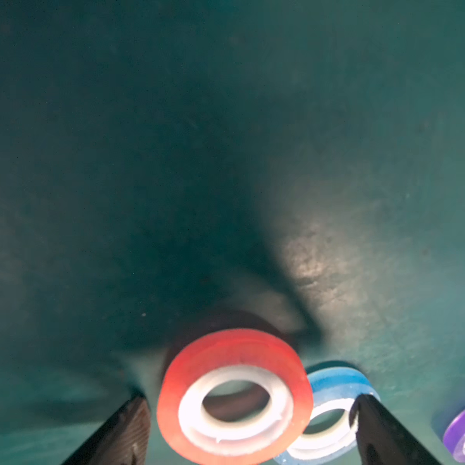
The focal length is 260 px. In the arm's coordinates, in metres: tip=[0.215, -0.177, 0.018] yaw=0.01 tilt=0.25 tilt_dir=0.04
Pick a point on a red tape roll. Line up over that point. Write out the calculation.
Red tape roll: pixel (233, 354)
Where the gripper would land: (250, 380)
Error right in the image ≈ -0.007 m
Error up in the image ≈ 0.020 m
Image right, in the arm's axes = (cos(yaw), sin(yaw)) = (cos(0.01), sin(0.01)) = (1.000, 0.010)
Image up, in the arm's axes = (-sin(yaw), cos(yaw)) = (-0.010, 1.000)
Move = error right · image right + error up · image up = -0.007 · (1.000, 0.010) + 0.020 · (-0.010, 1.000) = (-0.007, 0.020) m
Goal = tip + move = (0.215, -0.177) + (-0.007, 0.020) = (0.208, -0.157) m
Length of the move = √((-0.007)² + 0.020²) = 0.021 m
Already lined up (within 0.02 m)? 0.021 ≥ 0.02, so no
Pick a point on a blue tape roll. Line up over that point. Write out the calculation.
Blue tape roll: pixel (339, 383)
Where the gripper would land: (250, 380)
Error right in the image ≈ 0.037 m
Error up in the image ≈ -0.009 m
Image right, in the arm's axes = (cos(yaw), sin(yaw)) = (cos(0.01), sin(0.01)) = (1.000, 0.010)
Image up, in the arm's axes = (-sin(yaw), cos(yaw)) = (-0.010, 1.000)
Move = error right · image right + error up · image up = 0.037 · (1.000, 0.010) + (-0.009) · (-0.010, 1.000) = (0.037, -0.009) m
Goal = tip + move = (0.215, -0.177) + (0.037, -0.009) = (0.252, -0.186) m
Length of the move = √(0.037² + (-0.009)²) = 0.038 m
Already lined up (within 0.02 m)? 0.038 ≥ 0.02, so no
